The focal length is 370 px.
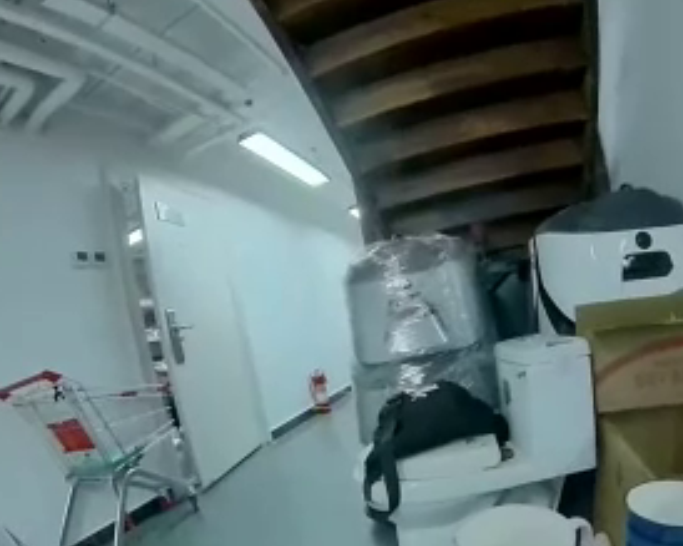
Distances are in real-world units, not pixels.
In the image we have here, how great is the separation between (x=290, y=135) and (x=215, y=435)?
251.3 centimetres

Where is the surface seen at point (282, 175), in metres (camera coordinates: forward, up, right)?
(4.209, 1.064, -0.627)

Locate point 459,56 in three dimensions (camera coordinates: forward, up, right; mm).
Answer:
(1672, 1011, 514)

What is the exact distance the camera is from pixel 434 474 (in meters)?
0.806

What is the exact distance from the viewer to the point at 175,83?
197.8 centimetres

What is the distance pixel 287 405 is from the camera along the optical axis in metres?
3.229

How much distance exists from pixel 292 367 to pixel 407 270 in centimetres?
243.7

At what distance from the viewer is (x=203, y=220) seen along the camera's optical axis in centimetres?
281.9

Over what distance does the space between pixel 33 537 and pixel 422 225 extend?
8.622 ft

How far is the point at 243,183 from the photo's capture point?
11.614ft

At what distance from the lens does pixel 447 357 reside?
1231mm

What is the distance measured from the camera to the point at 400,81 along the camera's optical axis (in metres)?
1.761

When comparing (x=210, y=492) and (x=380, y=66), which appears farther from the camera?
(x=210, y=492)

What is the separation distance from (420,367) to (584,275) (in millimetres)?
610

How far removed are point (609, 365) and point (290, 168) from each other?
9.570ft

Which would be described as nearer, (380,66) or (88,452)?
(88,452)

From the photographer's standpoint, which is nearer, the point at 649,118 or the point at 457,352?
the point at 457,352

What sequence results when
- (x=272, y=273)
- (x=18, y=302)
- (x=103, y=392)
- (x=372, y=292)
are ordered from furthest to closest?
(x=272, y=273) > (x=103, y=392) > (x=18, y=302) > (x=372, y=292)

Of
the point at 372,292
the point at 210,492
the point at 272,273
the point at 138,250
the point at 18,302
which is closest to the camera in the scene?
the point at 372,292

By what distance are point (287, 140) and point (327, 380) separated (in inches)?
96.00

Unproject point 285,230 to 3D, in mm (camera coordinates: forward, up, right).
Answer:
(4031, 449, -581)

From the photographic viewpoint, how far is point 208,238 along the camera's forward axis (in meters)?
2.809

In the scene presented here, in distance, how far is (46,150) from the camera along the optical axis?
6.017ft
